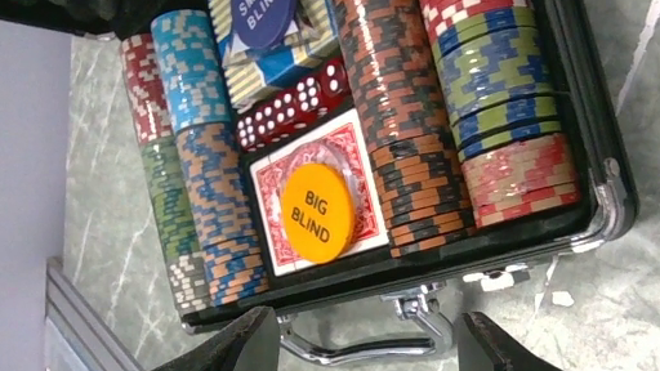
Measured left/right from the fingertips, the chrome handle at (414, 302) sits 1.6 cm right.
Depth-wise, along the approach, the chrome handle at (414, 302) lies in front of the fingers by 5.8 cm.
